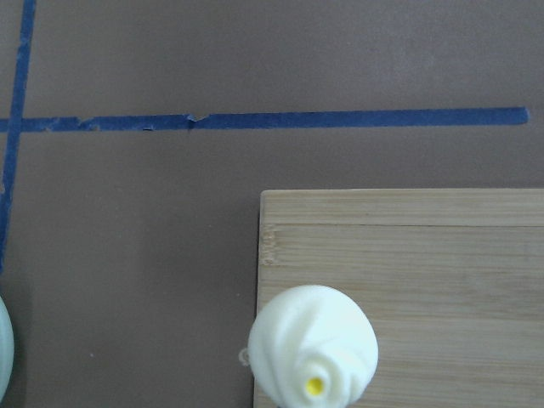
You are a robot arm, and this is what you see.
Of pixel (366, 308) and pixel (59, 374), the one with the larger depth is pixel (59, 374).
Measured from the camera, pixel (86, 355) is 0.244 meters away.
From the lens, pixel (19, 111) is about 0.272 meters away.
